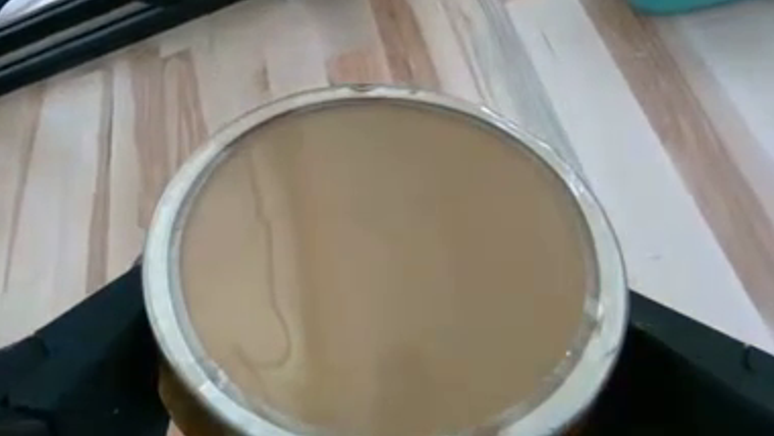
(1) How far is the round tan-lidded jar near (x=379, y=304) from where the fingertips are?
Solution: 2.8 cm
